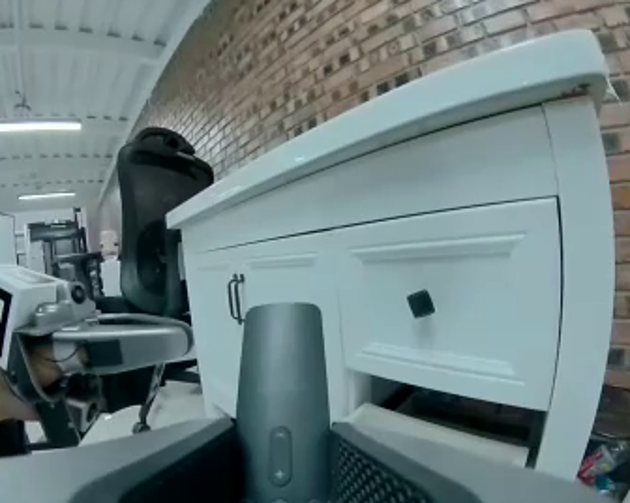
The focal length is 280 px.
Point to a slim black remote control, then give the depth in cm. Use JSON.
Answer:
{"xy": [280, 487], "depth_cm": 7.8}

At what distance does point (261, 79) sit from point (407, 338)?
1313 mm

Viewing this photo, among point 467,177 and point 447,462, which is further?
point 467,177

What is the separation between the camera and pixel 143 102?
261.1 centimetres

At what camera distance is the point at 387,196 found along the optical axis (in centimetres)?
36.9

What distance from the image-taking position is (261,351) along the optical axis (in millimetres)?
107

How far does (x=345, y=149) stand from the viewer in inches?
14.66

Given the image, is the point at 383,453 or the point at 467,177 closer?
the point at 383,453

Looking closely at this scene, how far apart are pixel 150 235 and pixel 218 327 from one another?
1.601ft

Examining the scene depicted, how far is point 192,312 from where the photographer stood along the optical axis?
882mm

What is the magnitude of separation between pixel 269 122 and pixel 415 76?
67.3 centimetres

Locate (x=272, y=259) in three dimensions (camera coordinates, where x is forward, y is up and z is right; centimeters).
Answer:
(54.4, -1.6, -8.2)

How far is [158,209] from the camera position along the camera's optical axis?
3.181 feet

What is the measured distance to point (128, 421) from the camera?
89.7cm

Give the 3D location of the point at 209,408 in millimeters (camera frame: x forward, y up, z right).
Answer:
(881, -567, -379)

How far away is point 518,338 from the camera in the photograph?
0.850 ft

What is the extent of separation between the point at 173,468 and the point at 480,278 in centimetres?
31.8

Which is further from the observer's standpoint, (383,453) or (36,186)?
(36,186)
